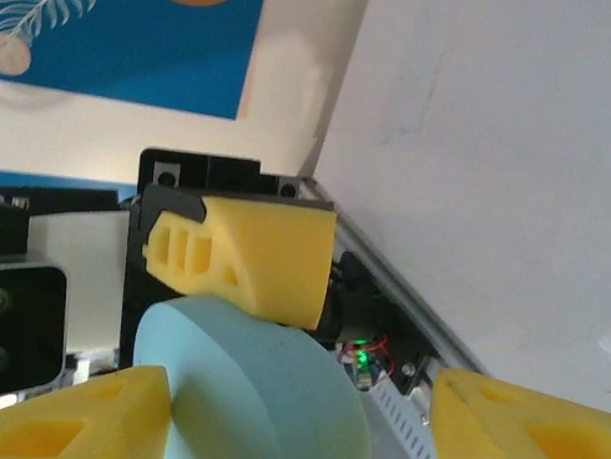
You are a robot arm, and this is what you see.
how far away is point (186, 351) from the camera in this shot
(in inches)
3.8 inches
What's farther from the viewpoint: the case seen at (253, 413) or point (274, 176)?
point (274, 176)
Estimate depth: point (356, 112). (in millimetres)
674 millimetres
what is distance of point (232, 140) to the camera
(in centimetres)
75.3 centimetres
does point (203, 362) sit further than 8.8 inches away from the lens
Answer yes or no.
no
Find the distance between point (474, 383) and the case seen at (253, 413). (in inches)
1.5 inches
